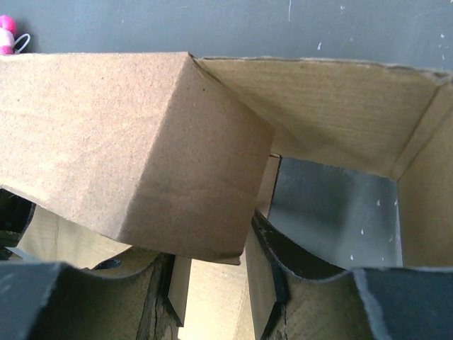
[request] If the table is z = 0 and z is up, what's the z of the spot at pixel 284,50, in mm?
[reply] 0
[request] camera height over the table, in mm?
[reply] 144
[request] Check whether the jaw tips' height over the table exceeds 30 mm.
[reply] no
